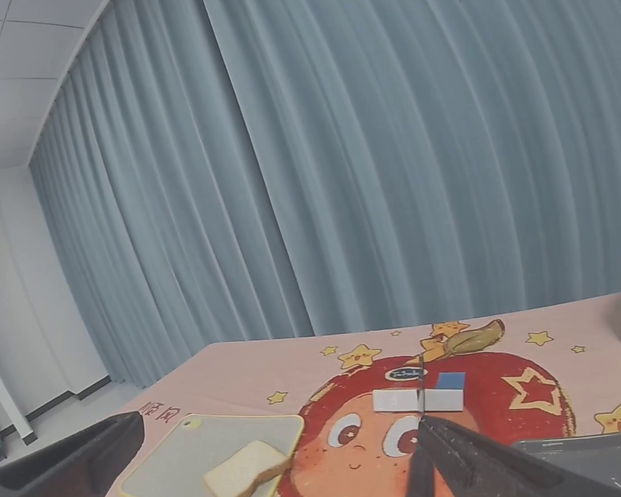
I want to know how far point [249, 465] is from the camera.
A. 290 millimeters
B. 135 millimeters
A.
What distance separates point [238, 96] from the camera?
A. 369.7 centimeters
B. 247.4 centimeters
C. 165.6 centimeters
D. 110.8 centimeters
D.
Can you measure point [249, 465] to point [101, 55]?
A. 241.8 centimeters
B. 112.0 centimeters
A.
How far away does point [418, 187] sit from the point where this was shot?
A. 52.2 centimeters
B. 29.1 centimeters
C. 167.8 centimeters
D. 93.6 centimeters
D.
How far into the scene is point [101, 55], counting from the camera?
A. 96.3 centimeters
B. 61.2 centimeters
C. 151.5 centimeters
C.
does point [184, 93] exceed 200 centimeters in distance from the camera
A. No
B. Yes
A.
